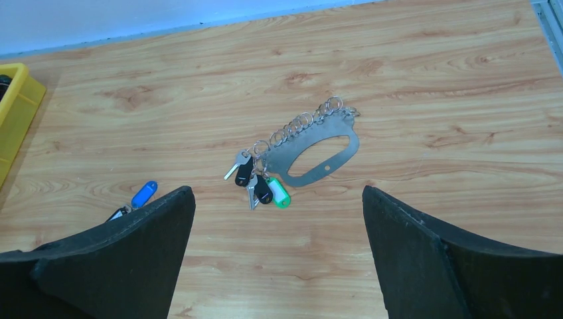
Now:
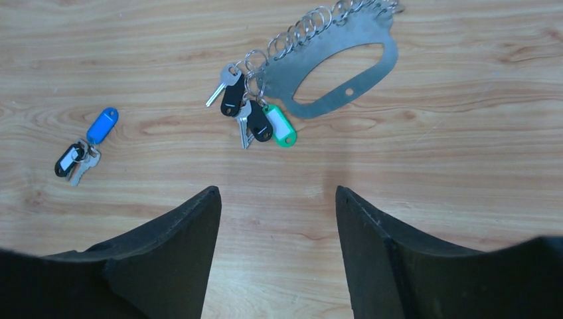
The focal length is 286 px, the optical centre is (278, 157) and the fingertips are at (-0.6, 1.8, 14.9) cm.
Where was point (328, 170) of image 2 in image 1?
[314, 224]
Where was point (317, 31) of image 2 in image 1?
[303, 128]
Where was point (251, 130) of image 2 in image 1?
[257, 196]
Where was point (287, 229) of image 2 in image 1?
[284, 272]
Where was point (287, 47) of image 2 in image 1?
[283, 138]
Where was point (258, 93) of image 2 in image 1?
[262, 170]
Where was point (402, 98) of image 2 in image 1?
[364, 171]
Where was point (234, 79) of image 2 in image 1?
[246, 160]
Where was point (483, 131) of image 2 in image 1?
[422, 193]
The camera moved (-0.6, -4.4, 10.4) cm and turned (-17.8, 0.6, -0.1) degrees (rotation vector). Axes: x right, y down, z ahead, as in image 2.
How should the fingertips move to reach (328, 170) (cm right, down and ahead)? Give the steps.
Same point in image 1: (314, 224)
Lens distortion: small
Without the rotation = (314, 224) rotated by (17.8, -0.6, 0.1) degrees = (310, 134)
Parallax in y = 134 - 170 = -36 px
Pixels from centre = 134 - 157 = -23 px
Depth = (focal length × move down - pixels from centre × move ahead) / parallax = (286 × (-4.4) - (-23) × 10.4) / (-36) = (-1258.4 - (-239.2)) / (-36) = -1019.2 / (-36) = 28.3 cm
Right of the camera = (x - centre x) × depth / focal length = (328 - 278) × 28.3 / 286 = 4.9 cm
Down from the camera = (y - centre y) × depth / focal length = (170 - 157) × 28.3 / 286 = 1.3 cm
From the fingertips = (right, down, depth) - fingertips = (4.9, 1.3, 28.3) - (-0.6, 1.8, 14.9) = (5.5, -0.5, 13.4) cm
Would closing now pinch that exact spot? no
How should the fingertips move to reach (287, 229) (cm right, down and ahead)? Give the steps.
Same point in image 1: (284, 272)
Lens distortion: small
Without the rotation = (284, 272) rotated by (17.8, -0.6, 0.1) degrees = (281, 178)
Parallax in y = 178 - 229 = -51 px
Pixels from centre = 178 - 157 = 21 px
Depth = (focal length × move down - pixels from centre × move ahead) / parallax = (286 × (-4.4) - 21 × 10.4) / (-51) = (-1258.4 - 218.4) / (-51) = -1476.8 / (-51) = 29.0 cm
Right of the camera = (x - centre x) × depth / focal length = (287 - 278) × 29.0 / 286 = 0.9 cm
Down from the camera = (y - centre y) × depth / focal length = (229 - 157) × 29.0 / 286 = 7.3 cm
From the fingertips = (right, down, depth) - fingertips = (0.9, 7.3, 29.0) - (-0.6, 1.8, 14.9) = (1.5, 5.5, 14.1) cm
Would closing now pinch that exact spot? no
